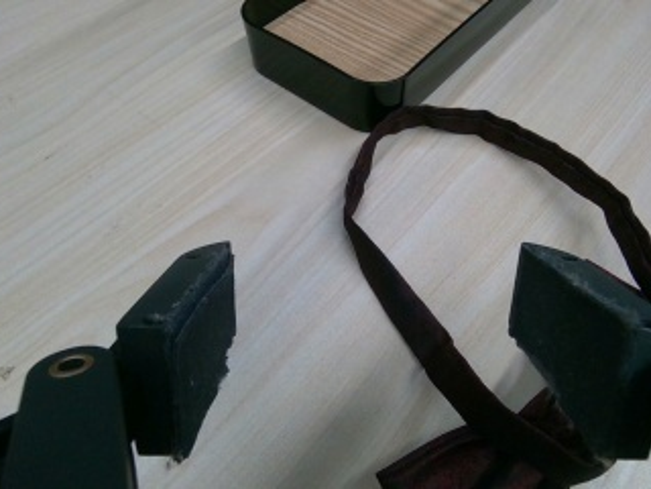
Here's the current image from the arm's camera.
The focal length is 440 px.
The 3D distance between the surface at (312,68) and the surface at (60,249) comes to 13.7 centimetres.
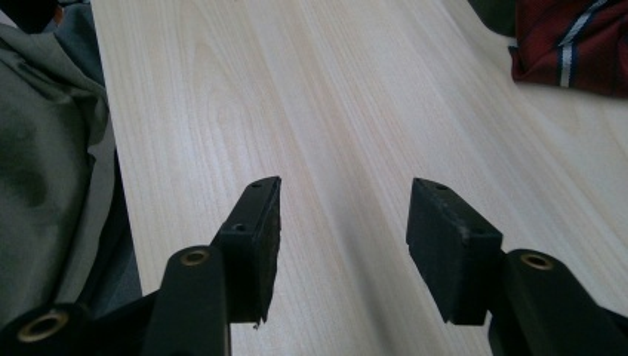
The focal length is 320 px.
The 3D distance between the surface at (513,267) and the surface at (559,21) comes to 15.2 centimetres.
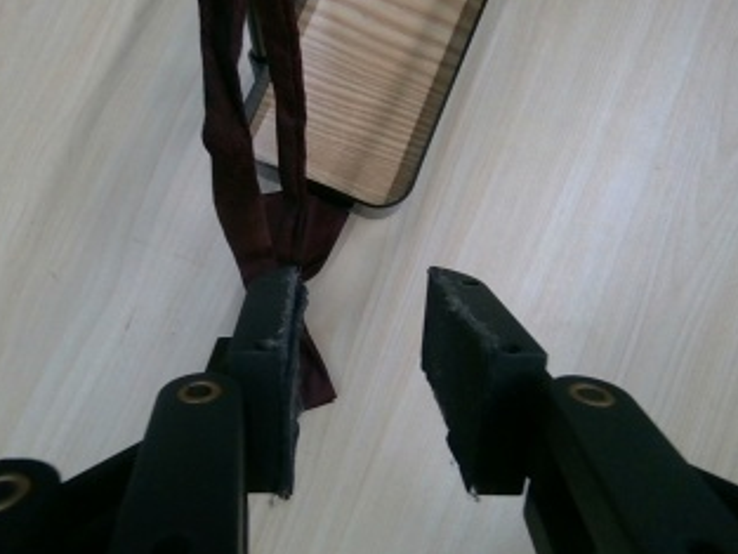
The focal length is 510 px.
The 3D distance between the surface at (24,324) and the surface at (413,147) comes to 24.1 centimetres.
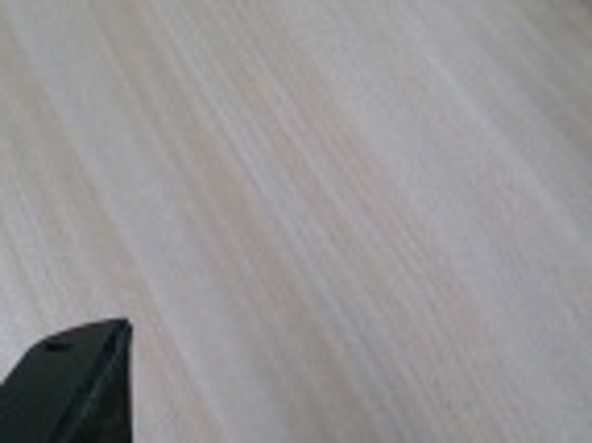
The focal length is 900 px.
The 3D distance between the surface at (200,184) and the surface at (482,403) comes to 7.8 centimetres.
